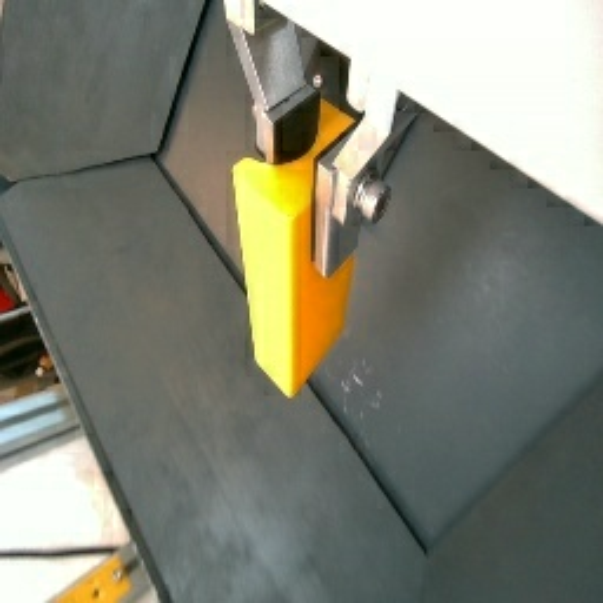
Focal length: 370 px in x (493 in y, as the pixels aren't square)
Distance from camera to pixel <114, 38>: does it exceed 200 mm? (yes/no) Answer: yes
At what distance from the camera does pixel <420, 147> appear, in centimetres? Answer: It's 32.6 cm away.
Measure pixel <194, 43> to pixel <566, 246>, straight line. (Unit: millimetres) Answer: I'd say 444 mm.
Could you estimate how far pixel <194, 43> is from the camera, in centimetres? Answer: I'd say 47.0 cm.
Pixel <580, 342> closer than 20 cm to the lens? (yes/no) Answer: no
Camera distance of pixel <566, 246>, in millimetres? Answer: About 273 mm.
